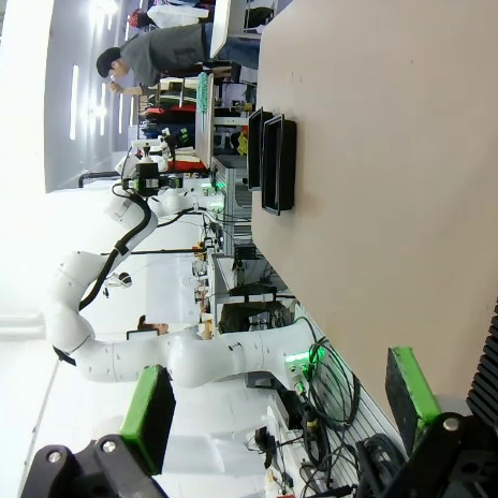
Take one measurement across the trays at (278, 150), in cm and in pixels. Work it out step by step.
Real size ≈ 18.5 cm
Edges: (275, 212), (280, 117)
Size in pixels = √((280 − 275)² + (212 − 117)²) = 95 px
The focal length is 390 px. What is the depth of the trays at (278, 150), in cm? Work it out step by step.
Depth = focal length × real size / size in pixels = 390 × 18.5 / 95 = 75.9 cm
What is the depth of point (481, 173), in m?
0.278
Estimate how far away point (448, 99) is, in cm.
30.4
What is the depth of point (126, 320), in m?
3.165
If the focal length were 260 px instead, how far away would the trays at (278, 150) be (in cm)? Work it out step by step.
Depth = focal length × real size / size in pixels = 260 × 18.5 / 95 = 50.6 cm
